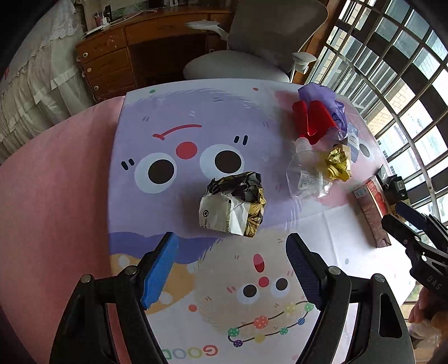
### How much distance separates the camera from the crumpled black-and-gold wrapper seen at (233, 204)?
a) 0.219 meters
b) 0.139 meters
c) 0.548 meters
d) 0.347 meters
a

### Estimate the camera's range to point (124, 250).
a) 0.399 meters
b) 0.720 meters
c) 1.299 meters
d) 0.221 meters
d

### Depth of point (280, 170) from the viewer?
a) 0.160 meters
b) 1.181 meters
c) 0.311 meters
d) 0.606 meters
c

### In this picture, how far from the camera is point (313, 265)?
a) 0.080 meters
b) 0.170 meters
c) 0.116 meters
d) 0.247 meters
a

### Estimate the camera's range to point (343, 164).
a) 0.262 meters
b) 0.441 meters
a

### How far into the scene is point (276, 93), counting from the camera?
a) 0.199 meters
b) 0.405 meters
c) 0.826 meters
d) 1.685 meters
b

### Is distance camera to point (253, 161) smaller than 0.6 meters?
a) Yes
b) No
a

